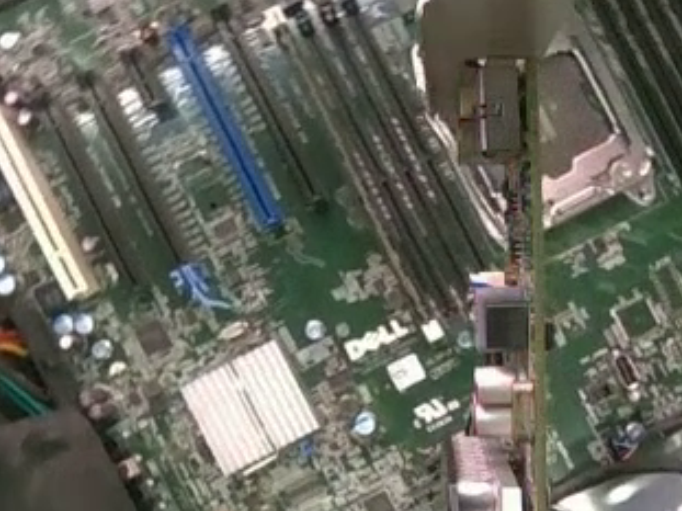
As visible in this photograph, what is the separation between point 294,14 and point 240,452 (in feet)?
0.588

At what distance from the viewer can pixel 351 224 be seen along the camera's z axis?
365 mm

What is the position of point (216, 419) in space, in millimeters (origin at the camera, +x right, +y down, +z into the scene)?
(-50, 67, 356)

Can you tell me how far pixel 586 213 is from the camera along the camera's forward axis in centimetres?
35.5

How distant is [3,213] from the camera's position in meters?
0.379

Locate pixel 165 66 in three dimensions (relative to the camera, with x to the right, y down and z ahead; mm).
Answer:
(-72, -78, 377)

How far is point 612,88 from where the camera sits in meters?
0.355

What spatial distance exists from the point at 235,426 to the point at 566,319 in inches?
5.65

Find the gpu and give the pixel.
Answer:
(512, 503)

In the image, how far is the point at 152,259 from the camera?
37.2cm

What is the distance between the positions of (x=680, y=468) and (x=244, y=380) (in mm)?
175

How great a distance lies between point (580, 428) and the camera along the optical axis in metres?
0.350

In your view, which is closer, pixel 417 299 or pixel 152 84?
pixel 417 299

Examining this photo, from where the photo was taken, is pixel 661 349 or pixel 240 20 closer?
pixel 661 349

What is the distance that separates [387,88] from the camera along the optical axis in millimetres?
365

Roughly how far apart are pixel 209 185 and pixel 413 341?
10.7cm

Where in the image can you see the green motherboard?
(341, 281)

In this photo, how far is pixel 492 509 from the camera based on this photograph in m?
0.133
